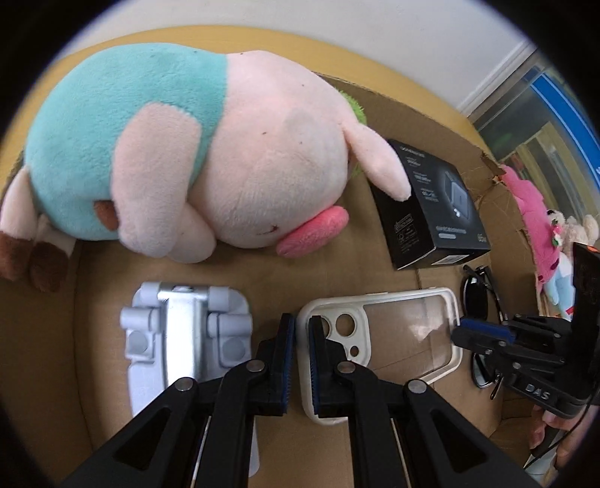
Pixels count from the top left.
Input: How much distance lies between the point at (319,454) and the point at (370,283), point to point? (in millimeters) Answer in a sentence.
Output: The Euclidean distance from the point at (319,454) to the point at (370,283) measures 124 mm.
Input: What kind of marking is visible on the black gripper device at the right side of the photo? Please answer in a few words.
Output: White lettering
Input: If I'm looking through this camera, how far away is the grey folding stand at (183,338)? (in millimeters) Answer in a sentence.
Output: The range from the camera to the grey folding stand at (183,338) is 89 mm.
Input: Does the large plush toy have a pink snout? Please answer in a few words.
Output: Yes, it does.
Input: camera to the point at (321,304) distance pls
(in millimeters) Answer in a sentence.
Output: The distance from the camera to the point at (321,304) comes out to 133 mm.
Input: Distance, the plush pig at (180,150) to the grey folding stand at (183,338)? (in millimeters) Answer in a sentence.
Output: In the real scene, the plush pig at (180,150) and the grey folding stand at (183,338) are separated by 76 mm, point to point.
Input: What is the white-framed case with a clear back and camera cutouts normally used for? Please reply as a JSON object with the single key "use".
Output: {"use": "protecting a mobile phone"}
